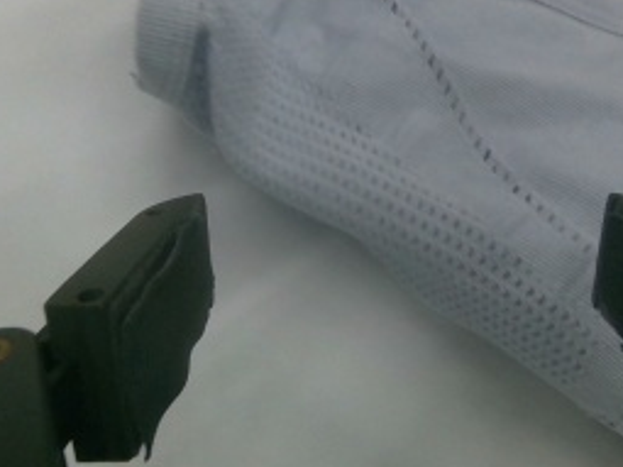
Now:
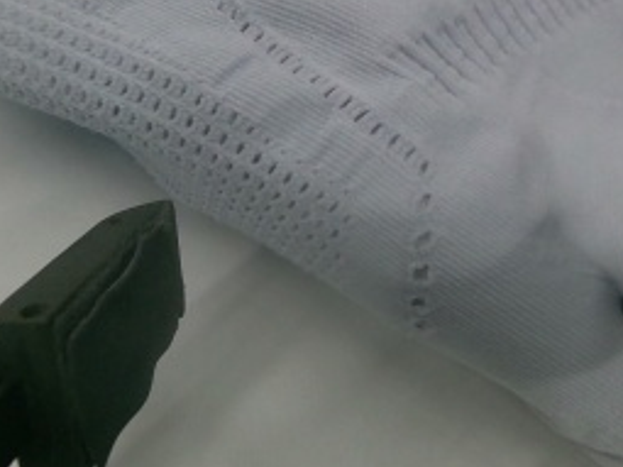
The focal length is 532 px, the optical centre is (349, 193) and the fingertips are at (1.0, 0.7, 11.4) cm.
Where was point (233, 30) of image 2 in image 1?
[506, 190]
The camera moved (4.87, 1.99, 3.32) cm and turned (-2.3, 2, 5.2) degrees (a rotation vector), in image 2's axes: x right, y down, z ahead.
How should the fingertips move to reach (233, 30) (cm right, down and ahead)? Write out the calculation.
Same point in image 1: (506, 190)
Lens distortion: small
Corrected for the turn = (506, 190) rotated by (2.3, -2, -5.2) degrees = (484, 156)
Parallax in x = 484 − 233 = 251 px
Pixels from centre = 484 − 349 = 135 px
Depth = (focal length × move right − pixels from centre × move ahead) / parallax = (532 × 4.87 − 135 × 3.32) / 251 = (2590.84 − 448.2) / 251 = 2142.64 / 251 = 8.5 cm
Right of the camera = (x − centre x) × depth / focal length = (233 − 349) × 8.5 / 532 = -1.9 cm
Down from the camera = (y − centre y) × depth / focal length = (30 − 193) × 8.5 / 532 = -2.6 cm
Offset = (right, down, depth) − fingertips = (-1.9, -2.6, 8.5) − (1.0, 0.7, 11.4) = (-2.9, -3.3, -2.9) cm
Is that point where the fingertips would close? no
